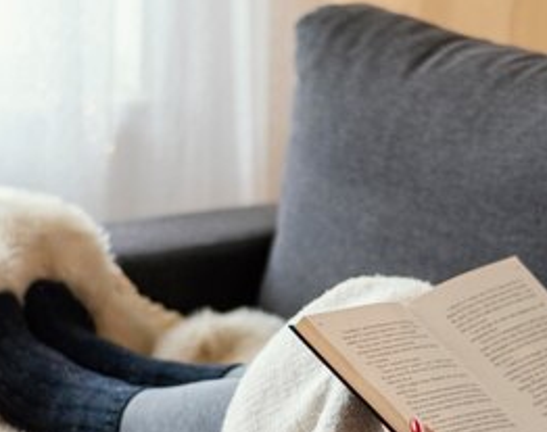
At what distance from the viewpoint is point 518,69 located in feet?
7.27

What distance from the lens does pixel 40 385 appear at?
2.11 meters

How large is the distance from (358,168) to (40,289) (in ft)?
1.41

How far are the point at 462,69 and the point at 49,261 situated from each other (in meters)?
0.57

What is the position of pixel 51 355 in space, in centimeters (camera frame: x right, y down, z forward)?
(-26, 17, 214)

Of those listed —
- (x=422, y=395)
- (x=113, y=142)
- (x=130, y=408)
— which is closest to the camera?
(x=422, y=395)

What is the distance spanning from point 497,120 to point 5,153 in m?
0.86

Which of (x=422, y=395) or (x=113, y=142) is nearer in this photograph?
(x=422, y=395)

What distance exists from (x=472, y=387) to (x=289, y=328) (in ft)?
0.63

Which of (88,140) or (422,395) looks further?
(88,140)

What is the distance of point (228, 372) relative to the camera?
6.96 feet

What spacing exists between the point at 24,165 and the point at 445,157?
788 mm

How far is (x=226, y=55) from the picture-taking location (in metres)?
2.91

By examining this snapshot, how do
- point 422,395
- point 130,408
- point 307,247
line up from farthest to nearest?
point 307,247 → point 130,408 → point 422,395

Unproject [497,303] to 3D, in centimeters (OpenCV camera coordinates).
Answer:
(22, 9, 177)

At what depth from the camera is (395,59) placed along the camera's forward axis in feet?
7.71

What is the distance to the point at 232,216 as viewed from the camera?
2610mm

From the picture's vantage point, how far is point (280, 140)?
3.01 metres

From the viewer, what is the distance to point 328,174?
2349mm

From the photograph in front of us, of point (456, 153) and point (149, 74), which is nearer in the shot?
point (456, 153)

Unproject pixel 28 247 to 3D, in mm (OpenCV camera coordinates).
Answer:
(-309, 39, 2271)

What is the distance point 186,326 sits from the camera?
2.34 m

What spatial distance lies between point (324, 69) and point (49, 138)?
1.69 feet
